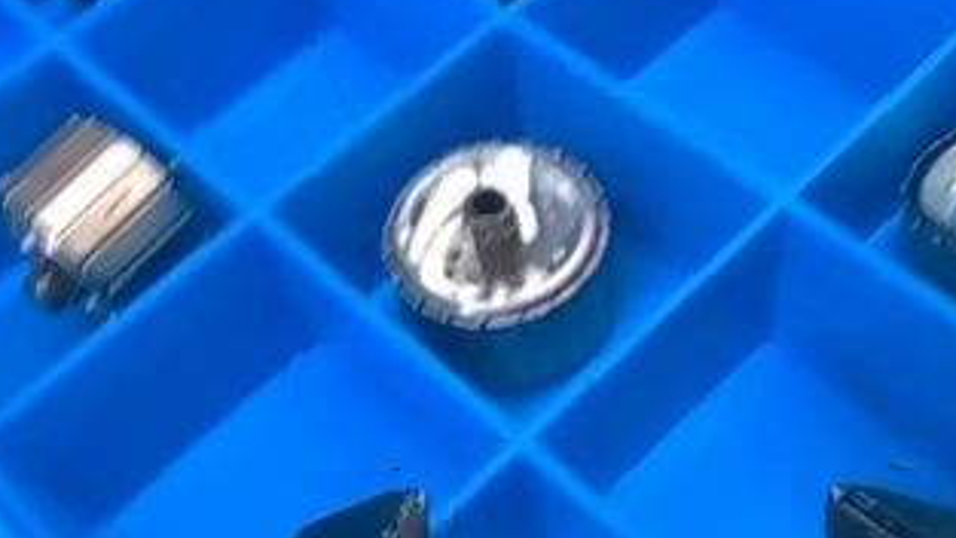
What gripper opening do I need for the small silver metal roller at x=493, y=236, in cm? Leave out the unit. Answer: 3.3
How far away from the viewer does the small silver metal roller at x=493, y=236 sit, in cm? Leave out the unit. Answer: 17.7
